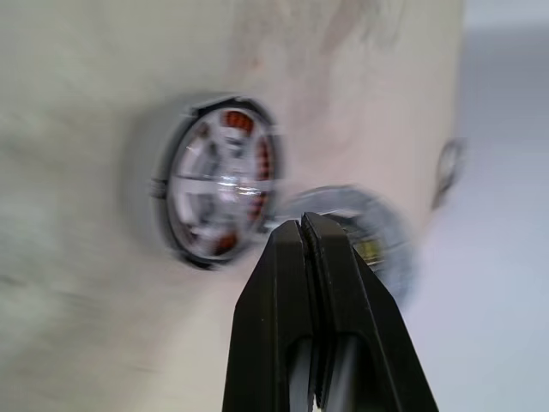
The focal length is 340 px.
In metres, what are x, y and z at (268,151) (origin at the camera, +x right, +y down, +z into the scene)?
(-0.002, -0.031, 0.202)

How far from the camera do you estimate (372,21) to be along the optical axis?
12.74 inches

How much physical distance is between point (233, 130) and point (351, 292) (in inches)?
5.24

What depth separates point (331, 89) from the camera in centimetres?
29.2

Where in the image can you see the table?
(78,77)

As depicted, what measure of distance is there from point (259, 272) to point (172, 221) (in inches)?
3.79

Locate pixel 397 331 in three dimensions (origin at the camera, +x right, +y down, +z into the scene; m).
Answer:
(0.022, 0.022, 0.059)

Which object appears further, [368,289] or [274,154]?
[274,154]

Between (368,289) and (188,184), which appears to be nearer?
(368,289)

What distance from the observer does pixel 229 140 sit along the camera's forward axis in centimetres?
18.0

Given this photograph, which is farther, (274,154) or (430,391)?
(274,154)

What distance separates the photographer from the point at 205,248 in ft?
0.590

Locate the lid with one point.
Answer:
(377, 249)

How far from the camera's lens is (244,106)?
0.181 m

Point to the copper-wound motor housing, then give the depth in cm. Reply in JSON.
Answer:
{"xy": [172, 154], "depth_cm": 15.2}

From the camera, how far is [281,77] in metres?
0.238

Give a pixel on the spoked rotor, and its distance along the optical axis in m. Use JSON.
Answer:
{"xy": [219, 182], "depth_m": 0.180}

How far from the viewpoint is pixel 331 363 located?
6.1 cm

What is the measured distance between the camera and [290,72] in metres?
0.244

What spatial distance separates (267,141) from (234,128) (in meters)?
0.027

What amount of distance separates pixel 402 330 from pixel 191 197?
125mm
